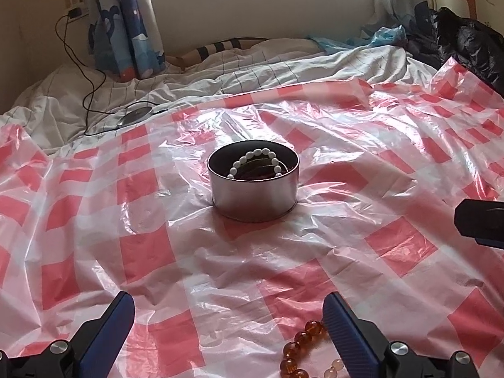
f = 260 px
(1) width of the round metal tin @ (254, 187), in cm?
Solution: I'd put it at 8.8 centimeters.
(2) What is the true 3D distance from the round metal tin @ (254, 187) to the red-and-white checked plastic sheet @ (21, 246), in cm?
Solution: I'd say 28.9 centimeters.
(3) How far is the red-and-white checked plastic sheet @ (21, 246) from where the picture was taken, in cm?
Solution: Roughly 24.6 centimeters.
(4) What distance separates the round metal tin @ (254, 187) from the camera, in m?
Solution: Looks like 0.234 meters.
